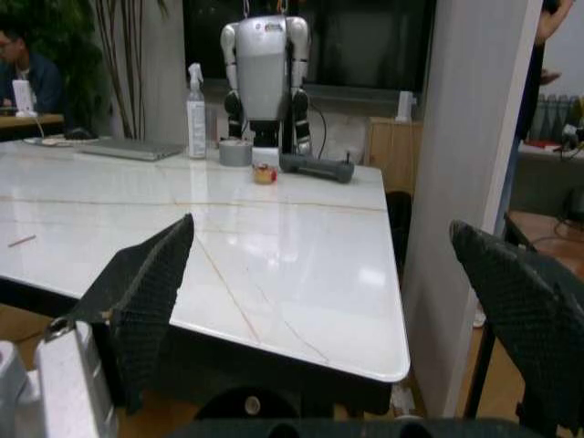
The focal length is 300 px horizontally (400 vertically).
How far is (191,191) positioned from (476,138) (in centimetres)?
68.4

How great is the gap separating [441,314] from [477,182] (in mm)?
320

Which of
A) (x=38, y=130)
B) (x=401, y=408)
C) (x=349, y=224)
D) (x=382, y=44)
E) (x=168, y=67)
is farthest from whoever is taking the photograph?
(x=168, y=67)

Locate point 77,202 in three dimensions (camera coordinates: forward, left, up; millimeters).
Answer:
(554, 401, 25)

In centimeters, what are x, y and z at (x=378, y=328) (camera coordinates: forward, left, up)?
(30.1, -9.1, -8.3)

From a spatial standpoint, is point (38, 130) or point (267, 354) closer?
point (267, 354)

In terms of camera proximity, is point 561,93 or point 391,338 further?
point 561,93

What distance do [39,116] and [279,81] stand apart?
5.358ft

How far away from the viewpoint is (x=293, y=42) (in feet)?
3.44

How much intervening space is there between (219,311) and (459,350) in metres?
0.69

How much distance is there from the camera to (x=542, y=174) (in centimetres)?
210.6

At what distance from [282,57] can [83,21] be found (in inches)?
92.52

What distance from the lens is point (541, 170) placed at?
2098 mm

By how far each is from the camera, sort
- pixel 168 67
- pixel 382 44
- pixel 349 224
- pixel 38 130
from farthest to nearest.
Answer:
pixel 168 67 → pixel 382 44 → pixel 38 130 → pixel 349 224

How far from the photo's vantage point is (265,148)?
1.12m

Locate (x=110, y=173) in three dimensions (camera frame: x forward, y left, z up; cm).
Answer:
(72.5, 44.0, 8.5)

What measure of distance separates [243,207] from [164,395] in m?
0.91

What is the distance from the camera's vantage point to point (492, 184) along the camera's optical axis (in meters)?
0.64

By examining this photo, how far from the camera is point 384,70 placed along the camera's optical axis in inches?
84.70

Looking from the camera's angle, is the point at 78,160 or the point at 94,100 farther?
the point at 94,100

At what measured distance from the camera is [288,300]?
332 mm

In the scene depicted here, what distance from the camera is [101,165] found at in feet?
2.59

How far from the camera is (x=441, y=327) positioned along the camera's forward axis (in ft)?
2.81
